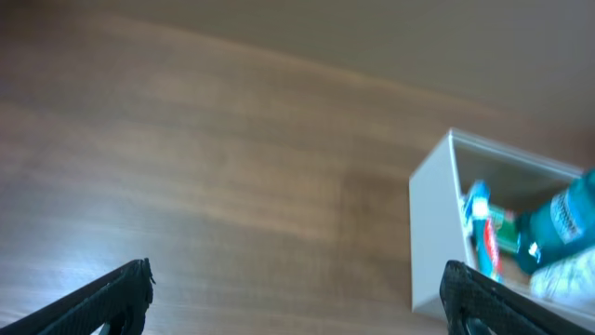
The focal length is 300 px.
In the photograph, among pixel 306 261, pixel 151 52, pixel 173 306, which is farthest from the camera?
pixel 151 52

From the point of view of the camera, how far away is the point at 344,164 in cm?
44.1

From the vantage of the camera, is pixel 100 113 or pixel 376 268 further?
pixel 100 113

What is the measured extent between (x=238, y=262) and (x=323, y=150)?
20.8cm

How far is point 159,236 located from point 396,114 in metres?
0.43

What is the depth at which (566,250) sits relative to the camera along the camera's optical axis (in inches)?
13.13

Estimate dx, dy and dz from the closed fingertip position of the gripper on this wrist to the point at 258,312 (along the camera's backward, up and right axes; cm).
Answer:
(-19.9, -10.7, -3.7)

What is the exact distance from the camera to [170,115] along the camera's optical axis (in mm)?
431

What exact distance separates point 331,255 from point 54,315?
12.12 inches

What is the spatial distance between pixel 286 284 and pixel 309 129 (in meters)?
0.24

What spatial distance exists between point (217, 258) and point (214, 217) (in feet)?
0.16

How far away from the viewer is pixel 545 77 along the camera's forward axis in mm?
580

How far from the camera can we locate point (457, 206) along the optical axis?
29.6cm

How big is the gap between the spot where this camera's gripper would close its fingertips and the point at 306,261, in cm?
25.2

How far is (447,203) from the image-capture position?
318mm

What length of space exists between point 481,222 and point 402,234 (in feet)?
0.31

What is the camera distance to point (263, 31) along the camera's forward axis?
0.56m

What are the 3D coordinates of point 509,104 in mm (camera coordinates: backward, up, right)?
(-634, 135, 447)

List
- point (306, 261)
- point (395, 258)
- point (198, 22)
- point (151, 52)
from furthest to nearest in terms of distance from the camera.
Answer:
point (198, 22) → point (151, 52) → point (395, 258) → point (306, 261)

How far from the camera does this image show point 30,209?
1.010 ft

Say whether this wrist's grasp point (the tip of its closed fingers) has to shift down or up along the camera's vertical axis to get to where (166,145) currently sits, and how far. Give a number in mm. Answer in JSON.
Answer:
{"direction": "up", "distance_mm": 64}

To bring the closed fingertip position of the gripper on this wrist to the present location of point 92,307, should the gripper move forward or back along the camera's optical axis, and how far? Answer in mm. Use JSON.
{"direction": "back", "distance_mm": 26}

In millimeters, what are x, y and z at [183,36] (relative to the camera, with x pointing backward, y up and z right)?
(-562, 246, -214)

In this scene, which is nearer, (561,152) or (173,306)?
(173,306)

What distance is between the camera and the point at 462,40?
1.775 ft

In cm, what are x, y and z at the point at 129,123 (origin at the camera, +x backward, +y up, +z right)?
(-40.6, 6.1, -22.8)

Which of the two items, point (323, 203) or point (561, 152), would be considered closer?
point (323, 203)
